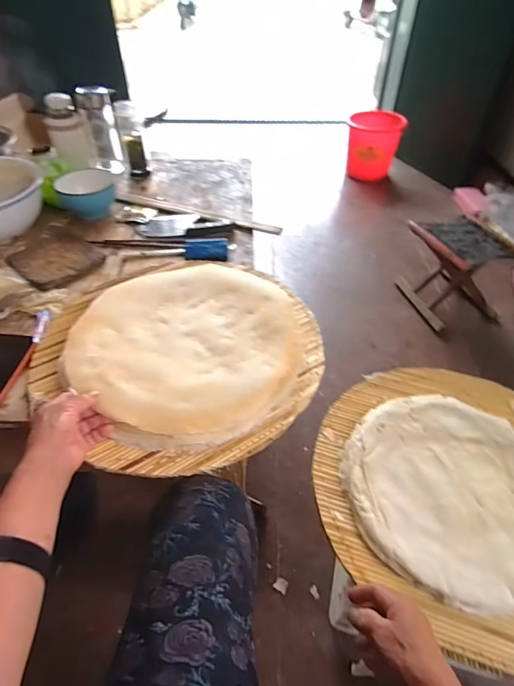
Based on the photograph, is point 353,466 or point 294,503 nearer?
point 353,466

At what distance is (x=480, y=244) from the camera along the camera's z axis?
129.3 centimetres

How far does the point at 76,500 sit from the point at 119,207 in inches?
28.66

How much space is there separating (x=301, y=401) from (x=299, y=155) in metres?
2.28

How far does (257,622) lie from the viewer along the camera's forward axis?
0.81 meters

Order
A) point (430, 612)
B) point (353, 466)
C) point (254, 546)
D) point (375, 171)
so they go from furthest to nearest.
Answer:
1. point (375, 171)
2. point (353, 466)
3. point (430, 612)
4. point (254, 546)

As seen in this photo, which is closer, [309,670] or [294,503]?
[309,670]

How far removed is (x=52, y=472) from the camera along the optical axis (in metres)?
0.43

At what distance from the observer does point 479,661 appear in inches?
21.23

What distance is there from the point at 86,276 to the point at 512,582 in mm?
893

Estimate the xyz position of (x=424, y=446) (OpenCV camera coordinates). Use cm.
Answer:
(30.3, 18.7, 74.2)

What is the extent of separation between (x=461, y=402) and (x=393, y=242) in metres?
1.15

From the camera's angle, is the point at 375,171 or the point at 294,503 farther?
the point at 375,171

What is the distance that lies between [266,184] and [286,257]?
3.603 ft

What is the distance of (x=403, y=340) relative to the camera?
1386 mm

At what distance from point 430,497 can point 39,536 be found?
57.3 cm

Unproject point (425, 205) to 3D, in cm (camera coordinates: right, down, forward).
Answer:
(85.1, -69.4, 206.5)

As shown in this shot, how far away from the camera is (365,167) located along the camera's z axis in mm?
2224

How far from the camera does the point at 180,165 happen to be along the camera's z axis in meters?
1.23

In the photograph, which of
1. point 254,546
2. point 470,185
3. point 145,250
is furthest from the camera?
point 470,185

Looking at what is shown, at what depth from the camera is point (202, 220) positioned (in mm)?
970

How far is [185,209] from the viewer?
3.306 feet

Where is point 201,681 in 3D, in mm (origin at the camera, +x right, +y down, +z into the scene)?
(-55, 330, 396)
